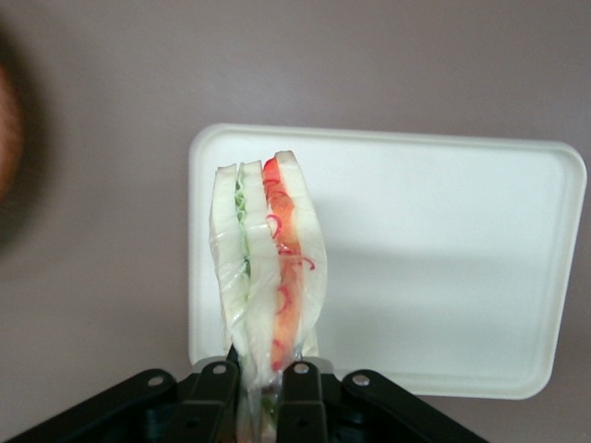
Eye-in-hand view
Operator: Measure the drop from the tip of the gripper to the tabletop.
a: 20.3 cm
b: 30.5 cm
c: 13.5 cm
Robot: a
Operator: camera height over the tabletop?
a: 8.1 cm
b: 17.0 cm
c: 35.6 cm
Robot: c
